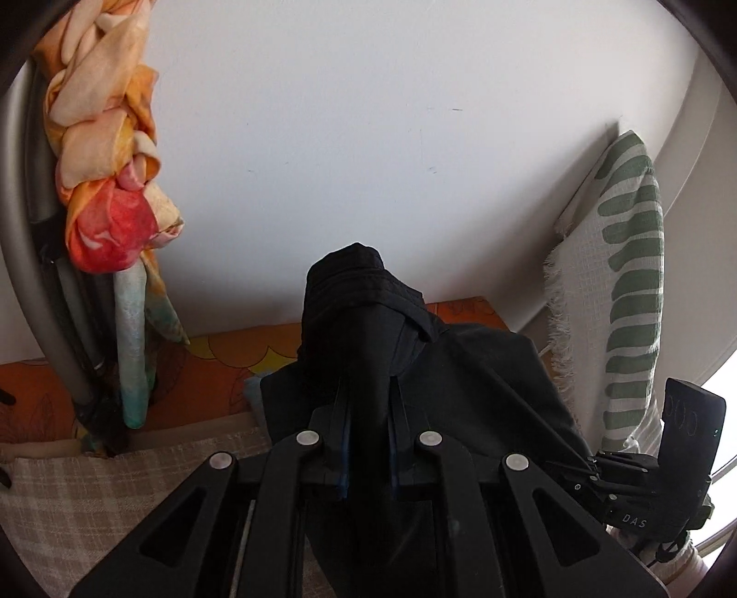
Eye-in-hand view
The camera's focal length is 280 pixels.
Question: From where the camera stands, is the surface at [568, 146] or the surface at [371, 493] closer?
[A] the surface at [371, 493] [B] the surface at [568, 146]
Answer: A

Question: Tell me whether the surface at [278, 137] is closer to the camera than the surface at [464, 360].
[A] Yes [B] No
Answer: A

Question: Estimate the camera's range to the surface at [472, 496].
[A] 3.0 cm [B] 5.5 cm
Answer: B

